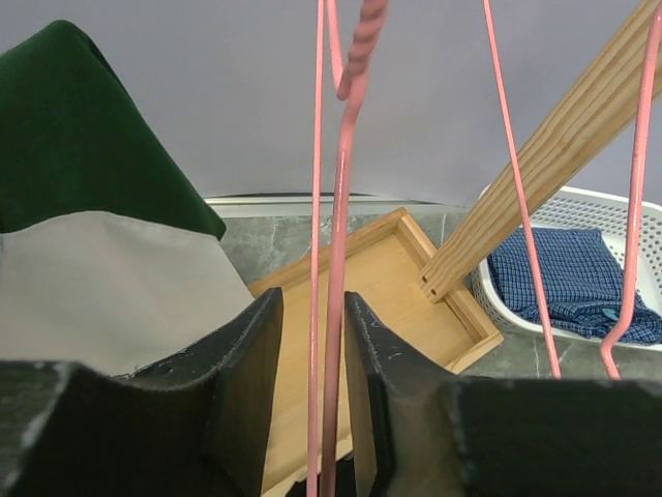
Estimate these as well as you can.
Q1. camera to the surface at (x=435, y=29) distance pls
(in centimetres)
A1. 42.6

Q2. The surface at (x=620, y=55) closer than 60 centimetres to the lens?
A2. yep

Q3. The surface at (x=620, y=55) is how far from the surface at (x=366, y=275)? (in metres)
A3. 0.409

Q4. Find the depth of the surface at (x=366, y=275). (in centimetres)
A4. 60.7

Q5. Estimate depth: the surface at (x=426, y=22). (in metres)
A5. 0.418

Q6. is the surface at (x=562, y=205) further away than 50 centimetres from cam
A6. yep

